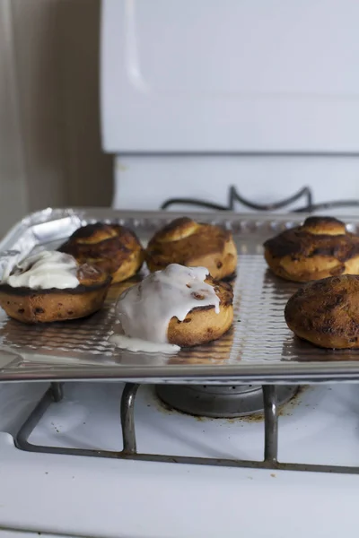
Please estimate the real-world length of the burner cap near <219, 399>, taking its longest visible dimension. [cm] Approximately 10.2 cm.
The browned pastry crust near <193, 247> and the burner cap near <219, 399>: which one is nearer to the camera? That would be the burner cap.
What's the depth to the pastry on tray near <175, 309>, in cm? 72.7 cm.
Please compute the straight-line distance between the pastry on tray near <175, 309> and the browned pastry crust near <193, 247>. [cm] The distance is about 14.2 cm.
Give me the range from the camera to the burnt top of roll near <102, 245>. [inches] Estimated at 34.4 in.
